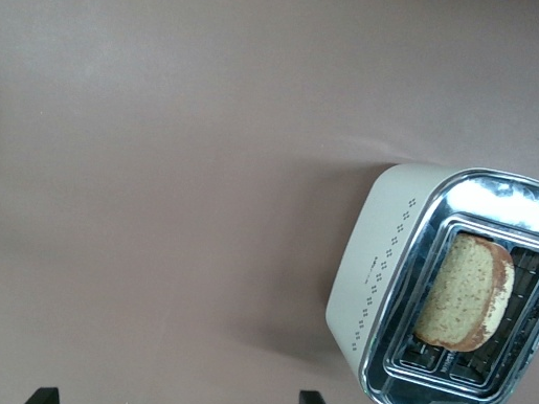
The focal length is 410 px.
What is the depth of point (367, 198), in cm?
51.0
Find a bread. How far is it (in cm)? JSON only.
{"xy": [466, 303], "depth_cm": 35.5}
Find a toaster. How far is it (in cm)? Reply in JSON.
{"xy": [420, 205], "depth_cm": 37.2}
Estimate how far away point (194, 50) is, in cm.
50.0
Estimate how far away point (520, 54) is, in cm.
48.3
